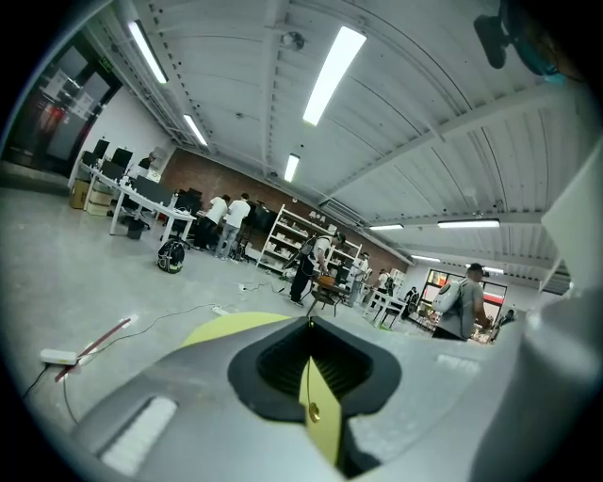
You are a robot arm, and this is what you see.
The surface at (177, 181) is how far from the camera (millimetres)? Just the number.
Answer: 3444
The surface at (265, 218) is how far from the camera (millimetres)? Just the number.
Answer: 4137
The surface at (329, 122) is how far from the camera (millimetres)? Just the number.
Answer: 1691
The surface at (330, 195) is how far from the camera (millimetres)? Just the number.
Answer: 3694
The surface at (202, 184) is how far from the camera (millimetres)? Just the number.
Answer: 3703
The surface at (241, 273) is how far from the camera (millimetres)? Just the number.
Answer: 2756
